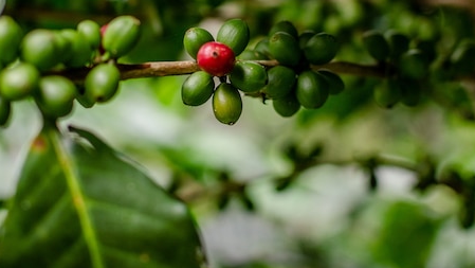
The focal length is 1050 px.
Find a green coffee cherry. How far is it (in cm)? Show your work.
Position in the image: (3, 39)
Edges: (3, 64), (4, 16)
Apparent span = √((4 − 3)² + (64 − 16)²) = 48 px
Physical span ≈ 1.6 cm
Depth = focal length × physical span / apparent span = 1050 × 1.6 / 48 = 35.0 cm
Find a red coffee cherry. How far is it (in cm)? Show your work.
Position in the image: (216, 58)
Edges: (198, 52), (234, 65)
Apparent span = √((234 − 198)² + (65 − 52)²) = 38 px
Physical span ≈ 1.3 cm
Depth = focal length × physical span / apparent span = 1050 × 1.3 / 38 = 35.9 cm
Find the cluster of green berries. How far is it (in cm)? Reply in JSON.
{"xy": [42, 65], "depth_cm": 35.3}
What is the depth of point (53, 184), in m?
0.40
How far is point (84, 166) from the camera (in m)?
0.40
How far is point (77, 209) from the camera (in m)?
0.40
